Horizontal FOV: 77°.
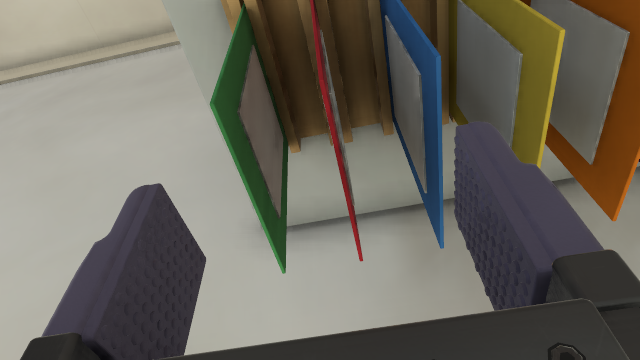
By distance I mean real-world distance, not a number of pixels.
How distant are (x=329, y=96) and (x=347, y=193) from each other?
0.046 m

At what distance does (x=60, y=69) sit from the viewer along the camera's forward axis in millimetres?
1039

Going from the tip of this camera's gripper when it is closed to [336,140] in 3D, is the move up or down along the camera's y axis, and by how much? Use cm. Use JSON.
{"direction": "up", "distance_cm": 2.3}

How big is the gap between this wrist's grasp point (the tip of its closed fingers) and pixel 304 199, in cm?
26.9

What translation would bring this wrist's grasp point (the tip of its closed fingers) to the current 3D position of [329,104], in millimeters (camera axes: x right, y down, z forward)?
(5, -37, 28)

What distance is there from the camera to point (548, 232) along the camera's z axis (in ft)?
0.260

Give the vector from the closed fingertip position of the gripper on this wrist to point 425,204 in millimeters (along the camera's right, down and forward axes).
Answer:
(64, 8, 106)

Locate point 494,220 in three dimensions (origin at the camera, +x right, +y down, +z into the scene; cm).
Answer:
(4.0, 0.9, 9.2)

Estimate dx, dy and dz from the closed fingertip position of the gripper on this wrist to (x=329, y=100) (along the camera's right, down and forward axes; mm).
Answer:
(5, -40, 38)

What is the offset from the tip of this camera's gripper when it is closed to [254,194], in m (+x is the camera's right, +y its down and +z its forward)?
(-0.030, 0.000, 0.059)

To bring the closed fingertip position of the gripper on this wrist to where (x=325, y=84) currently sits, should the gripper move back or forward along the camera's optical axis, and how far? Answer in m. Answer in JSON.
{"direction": "forward", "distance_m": 0.026}

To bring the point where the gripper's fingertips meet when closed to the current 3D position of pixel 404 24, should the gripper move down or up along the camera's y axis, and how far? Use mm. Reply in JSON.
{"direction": "up", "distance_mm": 82}

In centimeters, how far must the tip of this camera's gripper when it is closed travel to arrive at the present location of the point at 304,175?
25.0

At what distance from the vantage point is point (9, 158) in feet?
2.315

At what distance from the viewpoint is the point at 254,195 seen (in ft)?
0.623

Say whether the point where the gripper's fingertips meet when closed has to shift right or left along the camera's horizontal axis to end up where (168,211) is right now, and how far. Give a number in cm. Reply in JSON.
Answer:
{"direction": "left", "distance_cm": 4.6}

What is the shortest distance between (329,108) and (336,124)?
1.34 inches

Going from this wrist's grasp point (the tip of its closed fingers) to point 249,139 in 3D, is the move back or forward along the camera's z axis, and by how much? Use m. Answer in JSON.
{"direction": "forward", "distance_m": 0.066}

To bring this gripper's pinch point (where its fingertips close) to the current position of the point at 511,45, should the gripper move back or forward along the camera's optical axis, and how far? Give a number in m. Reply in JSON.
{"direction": "forward", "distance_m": 0.051}

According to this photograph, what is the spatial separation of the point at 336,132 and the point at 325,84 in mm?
29
